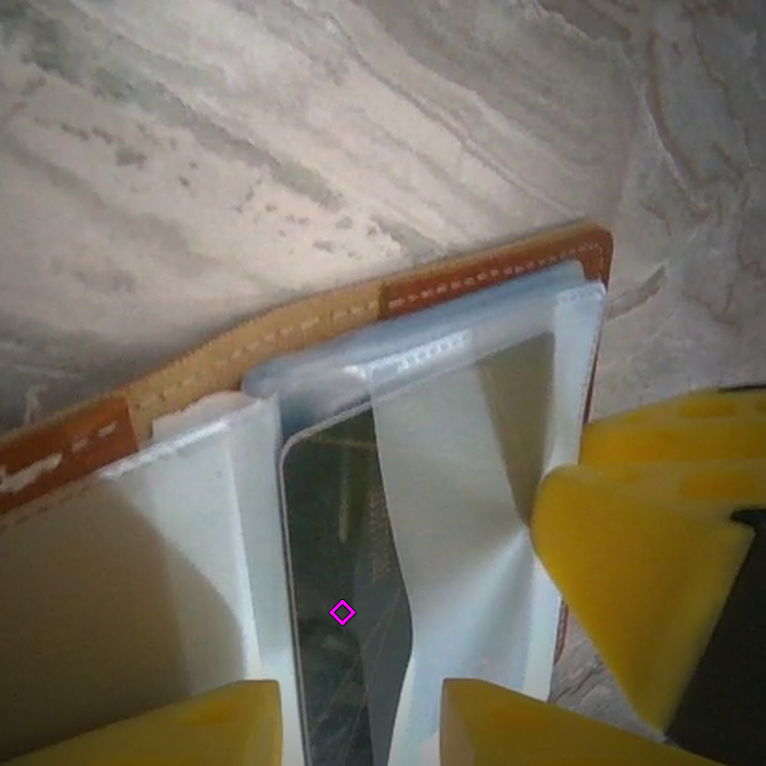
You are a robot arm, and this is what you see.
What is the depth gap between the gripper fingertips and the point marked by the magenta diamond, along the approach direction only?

Roughly 1 centimetre ahead of the tips.

